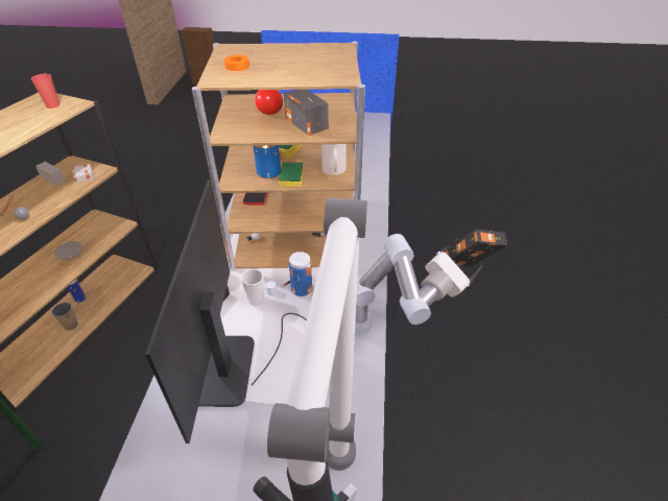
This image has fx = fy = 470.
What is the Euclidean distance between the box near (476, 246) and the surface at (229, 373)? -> 0.74 m
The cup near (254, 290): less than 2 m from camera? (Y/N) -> Y
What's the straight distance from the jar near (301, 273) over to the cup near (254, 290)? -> 0.15 m
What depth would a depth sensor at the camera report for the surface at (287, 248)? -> 1.64 m
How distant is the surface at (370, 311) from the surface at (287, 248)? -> 0.39 m
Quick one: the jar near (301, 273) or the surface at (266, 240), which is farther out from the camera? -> The surface at (266, 240)
